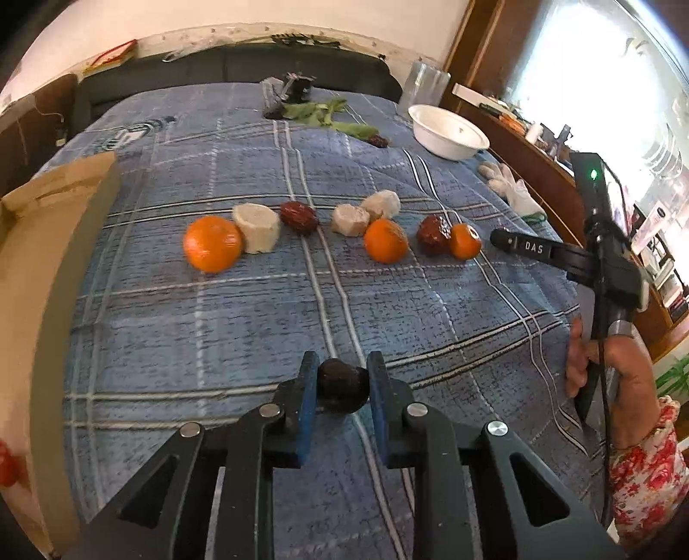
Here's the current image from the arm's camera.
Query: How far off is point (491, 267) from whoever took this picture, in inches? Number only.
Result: 8.8
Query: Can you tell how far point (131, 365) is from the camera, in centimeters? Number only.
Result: 10.2
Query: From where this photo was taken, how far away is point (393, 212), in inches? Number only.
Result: 8.3
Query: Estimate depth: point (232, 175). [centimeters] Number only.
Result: 21.4
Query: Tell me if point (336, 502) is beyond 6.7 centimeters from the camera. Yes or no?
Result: yes
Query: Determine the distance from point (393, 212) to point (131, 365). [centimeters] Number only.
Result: 21.5
